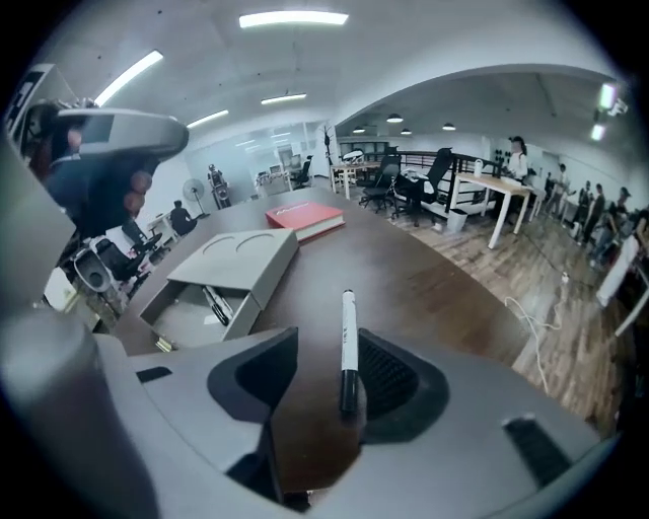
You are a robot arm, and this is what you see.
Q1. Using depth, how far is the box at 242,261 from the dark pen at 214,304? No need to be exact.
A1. 0.09 m

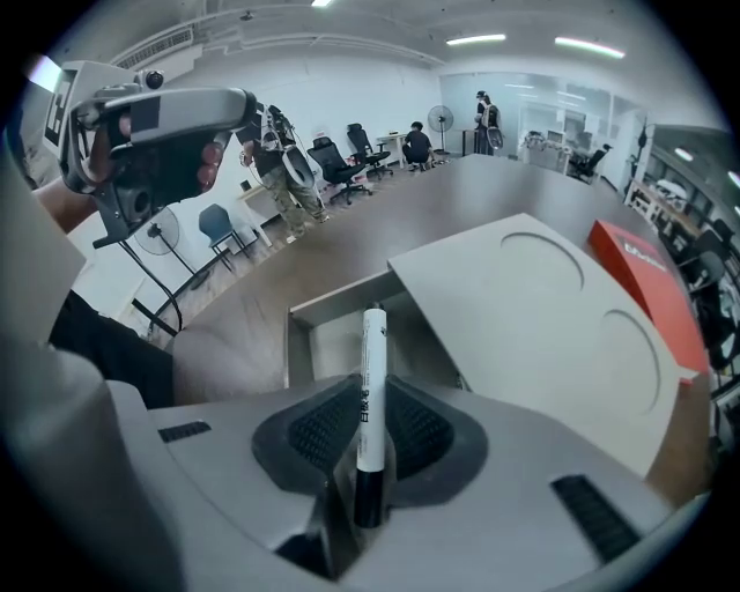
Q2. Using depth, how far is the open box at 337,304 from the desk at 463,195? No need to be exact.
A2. 0.35 m

